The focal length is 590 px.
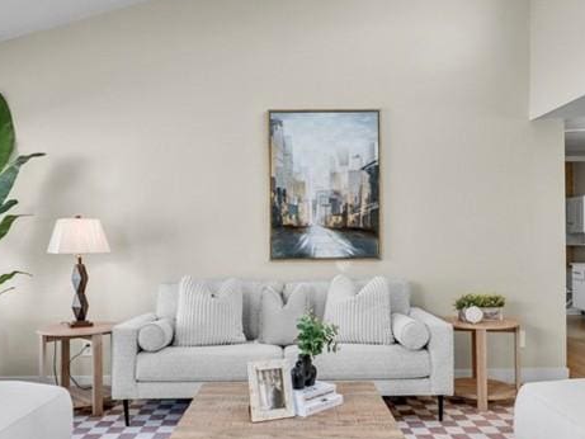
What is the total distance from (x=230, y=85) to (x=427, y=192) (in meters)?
1.78

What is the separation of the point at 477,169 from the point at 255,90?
188cm

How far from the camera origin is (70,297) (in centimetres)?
469

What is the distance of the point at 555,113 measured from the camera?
4.48m

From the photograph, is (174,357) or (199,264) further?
(199,264)

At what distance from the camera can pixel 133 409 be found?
4.14 metres

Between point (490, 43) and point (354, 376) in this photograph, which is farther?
point (490, 43)

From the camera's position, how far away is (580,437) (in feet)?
7.93

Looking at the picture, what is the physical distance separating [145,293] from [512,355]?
9.72ft

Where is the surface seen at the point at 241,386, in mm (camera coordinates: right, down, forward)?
(-270, 891, 3110)

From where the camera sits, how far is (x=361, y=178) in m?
4.69

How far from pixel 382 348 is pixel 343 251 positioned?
41.4 inches

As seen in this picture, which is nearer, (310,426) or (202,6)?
(310,426)

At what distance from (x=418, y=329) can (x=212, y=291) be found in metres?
1.51

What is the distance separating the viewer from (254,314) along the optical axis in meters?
4.39

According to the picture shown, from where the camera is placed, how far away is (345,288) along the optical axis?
426 centimetres

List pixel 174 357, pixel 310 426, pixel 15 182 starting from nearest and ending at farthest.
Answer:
1. pixel 310 426
2. pixel 174 357
3. pixel 15 182

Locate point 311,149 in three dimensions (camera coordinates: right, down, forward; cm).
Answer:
(15, -55, 468)

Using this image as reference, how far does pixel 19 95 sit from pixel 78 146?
2.00 feet

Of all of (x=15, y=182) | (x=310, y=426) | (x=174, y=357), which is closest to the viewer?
(x=310, y=426)

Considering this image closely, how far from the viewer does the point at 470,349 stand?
469 cm

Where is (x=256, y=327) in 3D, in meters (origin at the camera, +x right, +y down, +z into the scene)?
(-0.26, 0.81, 4.36)

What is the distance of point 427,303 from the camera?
4.70 meters
